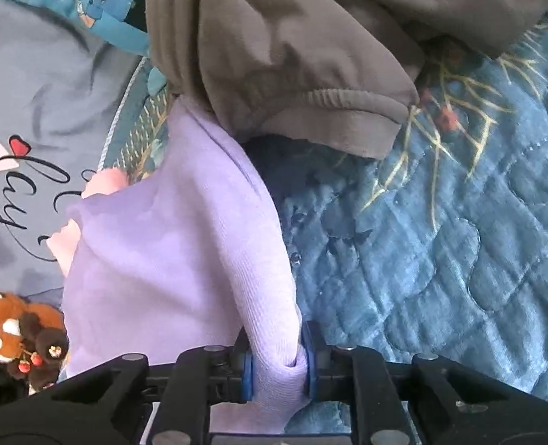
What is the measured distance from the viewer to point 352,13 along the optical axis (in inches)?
4.90

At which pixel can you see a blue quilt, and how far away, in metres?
(531, 222), 0.102 metres

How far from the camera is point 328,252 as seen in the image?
0.169 m

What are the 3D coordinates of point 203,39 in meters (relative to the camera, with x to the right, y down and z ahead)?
(-0.036, -0.094, 0.171)

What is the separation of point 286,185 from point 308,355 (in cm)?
11.6

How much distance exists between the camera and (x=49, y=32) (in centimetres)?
45.9

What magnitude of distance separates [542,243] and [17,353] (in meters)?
0.840

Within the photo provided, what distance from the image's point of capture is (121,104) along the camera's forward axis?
54.6cm

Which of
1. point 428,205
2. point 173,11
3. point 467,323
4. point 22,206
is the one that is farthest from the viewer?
point 22,206

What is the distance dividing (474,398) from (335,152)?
5.32 inches

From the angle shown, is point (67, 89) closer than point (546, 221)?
No

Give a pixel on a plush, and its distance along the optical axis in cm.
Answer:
[20, 337], 60.7 cm

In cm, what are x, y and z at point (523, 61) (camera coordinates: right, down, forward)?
(9.6, -6.5, 11.1)

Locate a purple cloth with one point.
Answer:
(182,257)

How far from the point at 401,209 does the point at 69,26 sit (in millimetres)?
581

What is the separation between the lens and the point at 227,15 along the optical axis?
146 millimetres

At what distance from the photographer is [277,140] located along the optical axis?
0.718 ft

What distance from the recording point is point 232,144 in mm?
170

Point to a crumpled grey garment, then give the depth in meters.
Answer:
(307, 23), 0.127 meters

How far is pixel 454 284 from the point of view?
0.120m

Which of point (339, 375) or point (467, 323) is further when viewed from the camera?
point (467, 323)
